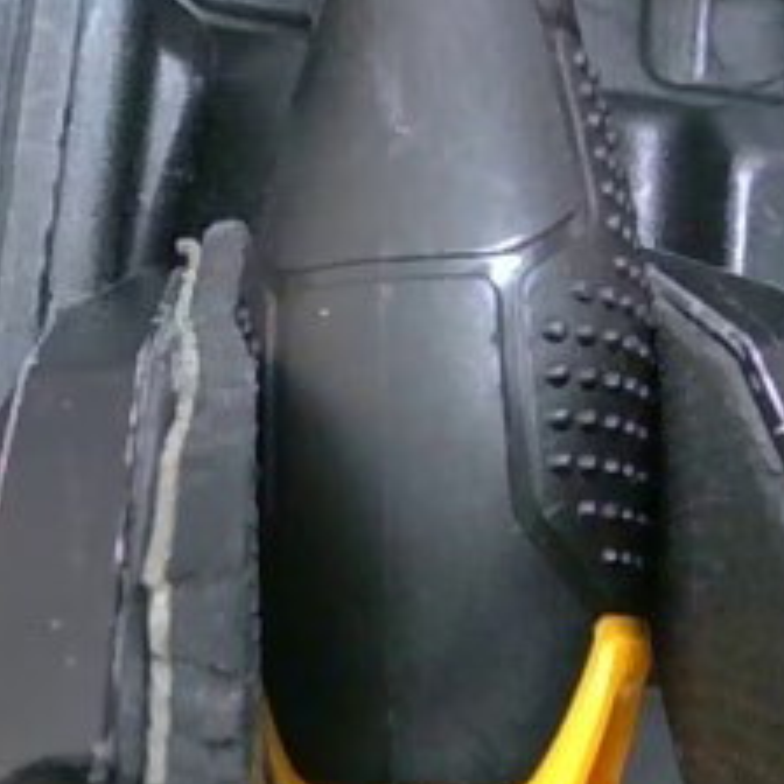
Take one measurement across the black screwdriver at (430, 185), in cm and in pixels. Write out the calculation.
Actual size ≈ 2.3 cm
Edges: (269, 189), (623, 182)
Apparent size = √((623 − 269)² + (189 − 182)²) = 354 px
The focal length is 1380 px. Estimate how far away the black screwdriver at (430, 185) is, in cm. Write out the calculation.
Distance from the camera = focal length × actual size ÷ apparent size = 1380 × 2.3 ÷ 354 = 9.0 cm
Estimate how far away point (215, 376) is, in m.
0.076
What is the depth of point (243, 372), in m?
0.077
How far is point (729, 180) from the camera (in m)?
0.118
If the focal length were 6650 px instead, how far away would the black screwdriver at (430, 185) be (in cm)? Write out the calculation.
Distance from the camera = focal length × actual size ÷ apparent size = 6650 × 2.3 ÷ 354 = 43.2 cm
